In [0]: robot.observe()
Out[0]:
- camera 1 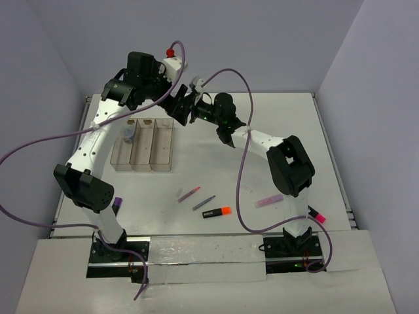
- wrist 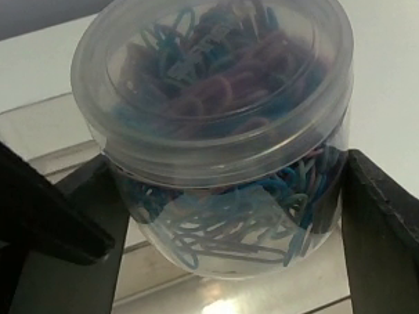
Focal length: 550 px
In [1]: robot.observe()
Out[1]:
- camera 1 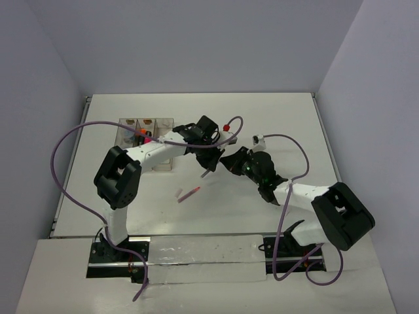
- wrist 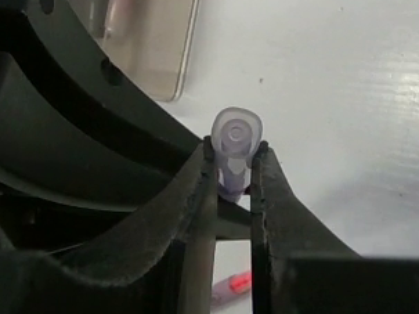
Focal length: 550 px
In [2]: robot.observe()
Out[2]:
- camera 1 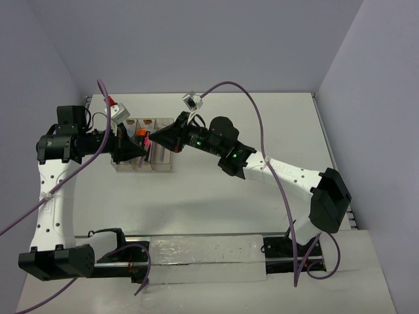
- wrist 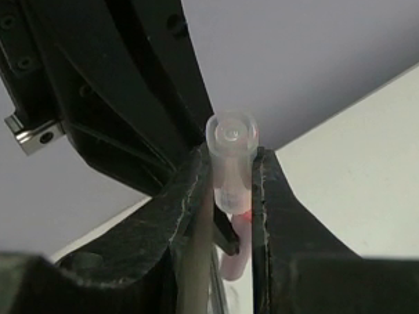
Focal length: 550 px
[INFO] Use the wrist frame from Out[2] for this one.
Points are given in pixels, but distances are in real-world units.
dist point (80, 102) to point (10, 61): 0.030 m
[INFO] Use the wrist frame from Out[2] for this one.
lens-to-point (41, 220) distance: 0.762 m
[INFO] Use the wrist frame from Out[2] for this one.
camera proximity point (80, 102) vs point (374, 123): point (80, 102)
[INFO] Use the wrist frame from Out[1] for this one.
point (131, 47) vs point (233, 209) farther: point (131, 47)
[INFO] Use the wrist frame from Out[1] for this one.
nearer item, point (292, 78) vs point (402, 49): point (402, 49)
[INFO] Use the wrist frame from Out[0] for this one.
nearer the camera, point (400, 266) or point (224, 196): point (400, 266)
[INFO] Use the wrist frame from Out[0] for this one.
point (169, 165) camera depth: 0.099 m
